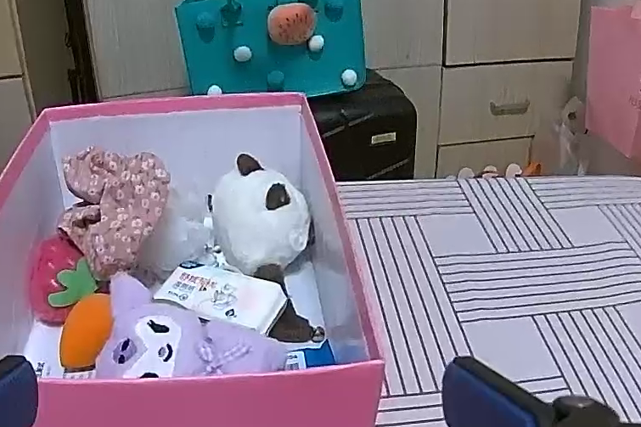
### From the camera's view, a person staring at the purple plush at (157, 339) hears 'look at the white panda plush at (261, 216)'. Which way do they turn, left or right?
Right

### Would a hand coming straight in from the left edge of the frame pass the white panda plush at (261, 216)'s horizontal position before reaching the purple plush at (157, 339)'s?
No

